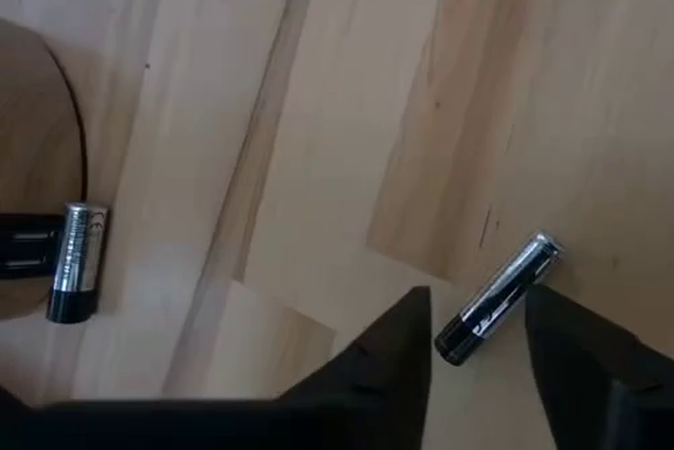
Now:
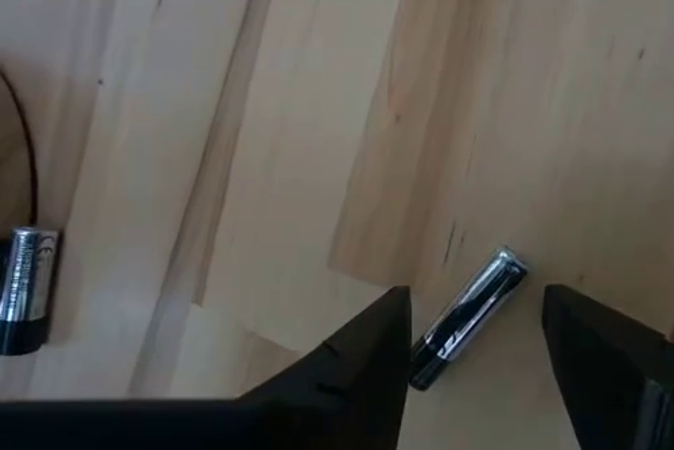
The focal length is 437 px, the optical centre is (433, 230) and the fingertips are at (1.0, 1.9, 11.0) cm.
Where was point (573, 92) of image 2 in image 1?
[612, 82]
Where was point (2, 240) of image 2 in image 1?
[56, 215]
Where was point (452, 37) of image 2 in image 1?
[493, 27]
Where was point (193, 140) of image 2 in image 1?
[234, 127]
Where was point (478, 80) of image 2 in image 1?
[517, 69]
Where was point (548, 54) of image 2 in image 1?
[588, 45]
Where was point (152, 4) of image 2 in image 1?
out of view
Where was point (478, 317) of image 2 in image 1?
[513, 297]
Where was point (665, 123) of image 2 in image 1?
out of view
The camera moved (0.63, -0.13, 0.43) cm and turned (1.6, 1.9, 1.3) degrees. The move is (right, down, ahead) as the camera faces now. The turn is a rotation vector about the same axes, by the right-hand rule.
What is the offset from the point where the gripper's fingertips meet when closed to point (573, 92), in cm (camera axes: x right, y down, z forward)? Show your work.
Match in image 1: (612, 82)
Lens distortion: small
Corrected for the turn = (612, 82) rotated by (-1.6, -1.9, -1.3) degrees = (591, 93)
Parallax in x = 591 - 573 = 18 px
Pixels from centre = 591 - 433 = 158 px
Depth = (focal length · move right - pixels from centre · move ahead) / parallax = (437 · 0.63 - 158 · 0.43) / 18 = (275.31 - 67.94) / 18 = 207.37 / 18 = 11.5 cm
Right of the camera = (x - centre x) · depth / focal length = (573 - 433) · 11.5 / 437 = 3.7 cm
Down from the camera = (y - centre y) · depth / focal length = (92 - 230) · 11.5 / 437 = -3.6 cm
From the fingertips = (right, down, depth) - fingertips = (3.7, -3.6, 11.5) - (1.0, 1.9, 11.0) = (2.7, -5.5, 0.5) cm
Between the fingers? no
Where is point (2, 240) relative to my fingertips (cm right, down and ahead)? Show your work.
Match in image 1: (56, 215)
Lens distortion: small
Corrected for the turn = (56, 215) rotated by (-1.6, -1.9, -1.3) degrees = (30, 236)
Parallax in x = 30 - 2 = 28 px
Pixels from centre = 30 - 433 = -403 px
Depth = (focal length · move right - pixels from centre · move ahead) / parallax = (437 · 0.63 - (-403) · 0.43) / 28 = (275.31 - (-173.29)) / 28 = 448.6 / 28 = 16.0 cm
Right of the camera ≈ -16.0 cm
Down from the camera ≈ 0.4 cm
From the fingertips = (right, down, depth) - fingertips = (-16.0, 0.4, 16.0) - (1.0, 1.9, 11.0) = (-17.0, -1.5, 5.0) cm
Between the fingers? no
